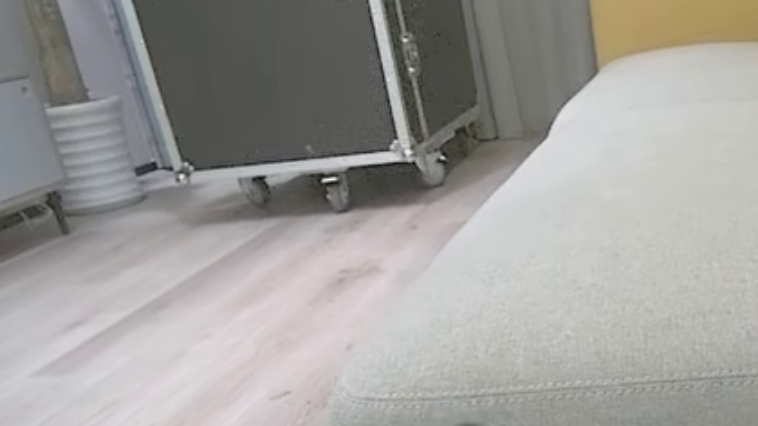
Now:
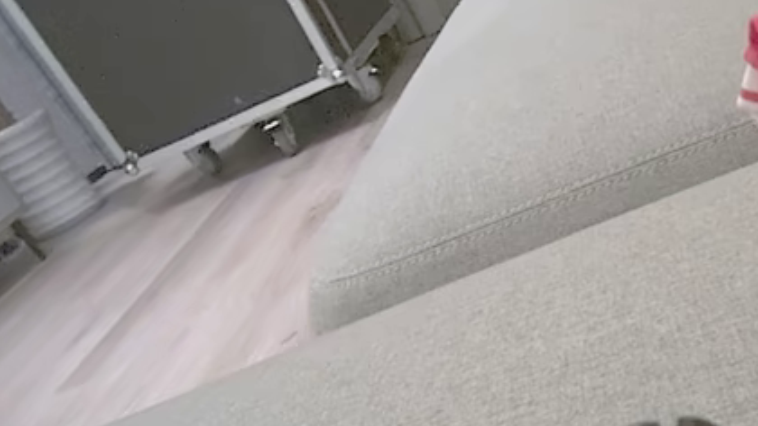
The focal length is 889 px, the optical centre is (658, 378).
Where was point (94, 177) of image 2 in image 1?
[143, 171]
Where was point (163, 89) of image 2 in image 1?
[240, 117]
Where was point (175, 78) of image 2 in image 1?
[255, 111]
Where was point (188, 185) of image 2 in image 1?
[231, 207]
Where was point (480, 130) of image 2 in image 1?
[548, 293]
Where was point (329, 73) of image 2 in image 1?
[400, 149]
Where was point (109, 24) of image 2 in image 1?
[211, 45]
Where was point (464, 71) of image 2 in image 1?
[543, 220]
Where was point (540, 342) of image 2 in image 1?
out of view
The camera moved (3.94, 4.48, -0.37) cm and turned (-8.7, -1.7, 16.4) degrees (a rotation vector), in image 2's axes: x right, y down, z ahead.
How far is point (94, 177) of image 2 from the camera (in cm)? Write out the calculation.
Same point in image 1: (143, 171)
Lens distortion: small
Corrected for the turn = (143, 171) rotated by (8.7, 1.7, -16.4) degrees = (103, 186)
Shift in x = 103 − 94 = 9 px, too small to triangulate
Estimated depth ≈ 321.0 cm
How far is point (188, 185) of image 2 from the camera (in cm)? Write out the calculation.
Same point in image 1: (231, 207)
Lens distortion: small
Corrected for the turn = (231, 207) rotated by (8.7, 1.7, -16.4) degrees = (200, 196)
Shift in x = 200 − 188 = 12 px
Pixels from centre = 200 − 658 = -458 px
Depth = (focal length × move right − pixels from centre × move ahead) ÷ shift = (889 × 3.94 − (-458) × (-0.37)) ÷ 12 = (3502.66 − 169.46) ÷ 12 = 3333.2 ÷ 12 = 277.8 cm
